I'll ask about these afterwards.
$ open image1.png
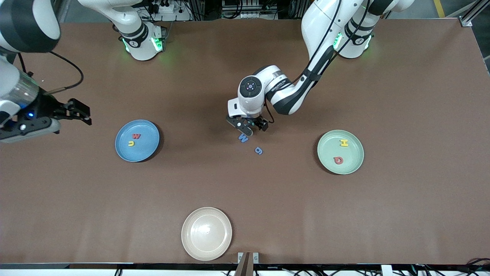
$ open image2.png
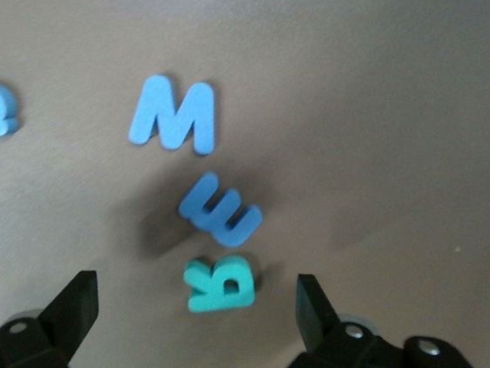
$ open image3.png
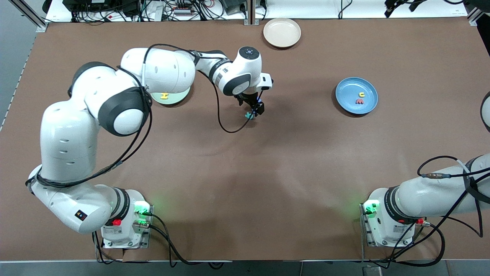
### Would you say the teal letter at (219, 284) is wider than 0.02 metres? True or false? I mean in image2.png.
true

